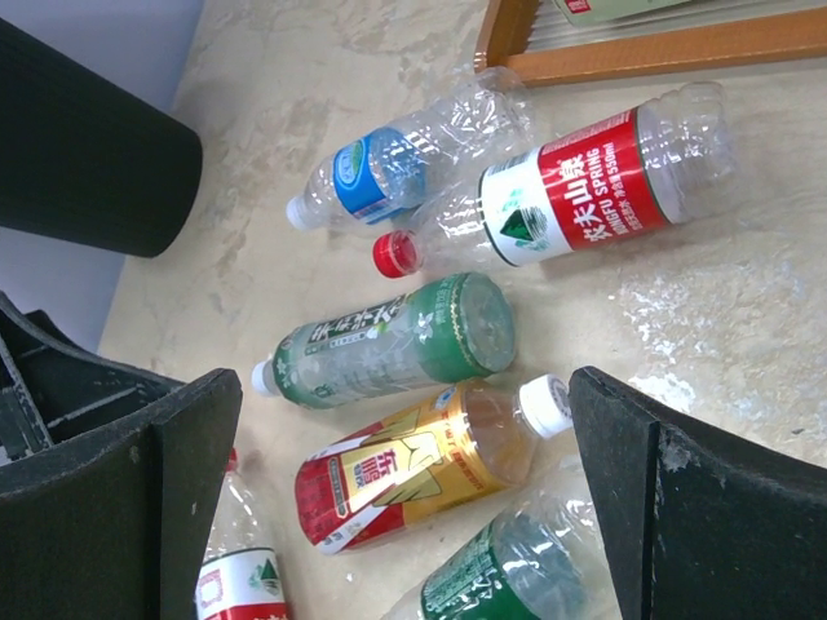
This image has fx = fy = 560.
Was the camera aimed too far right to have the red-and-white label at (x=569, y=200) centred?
no
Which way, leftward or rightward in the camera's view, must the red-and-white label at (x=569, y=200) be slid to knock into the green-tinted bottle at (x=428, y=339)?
leftward
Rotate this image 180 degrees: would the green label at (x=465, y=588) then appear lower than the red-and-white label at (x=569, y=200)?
no
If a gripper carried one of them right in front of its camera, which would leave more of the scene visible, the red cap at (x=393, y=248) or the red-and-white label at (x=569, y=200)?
the red cap
